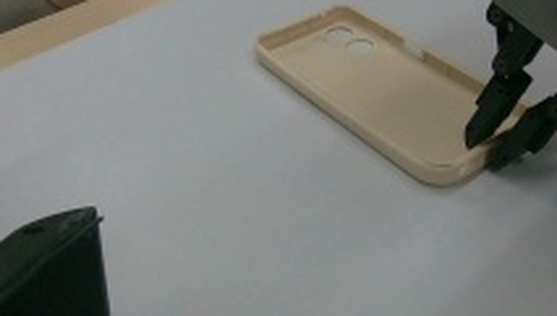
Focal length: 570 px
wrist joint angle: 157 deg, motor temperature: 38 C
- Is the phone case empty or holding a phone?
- Empty
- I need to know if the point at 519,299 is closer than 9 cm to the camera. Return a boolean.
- False
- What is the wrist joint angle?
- 157 deg
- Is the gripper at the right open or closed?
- It looks nearly closed, with its fingers on either side of the edge of a beige object.
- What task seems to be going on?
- A robot gripper seems to be grasping or moving a beige phone case on a white surface.
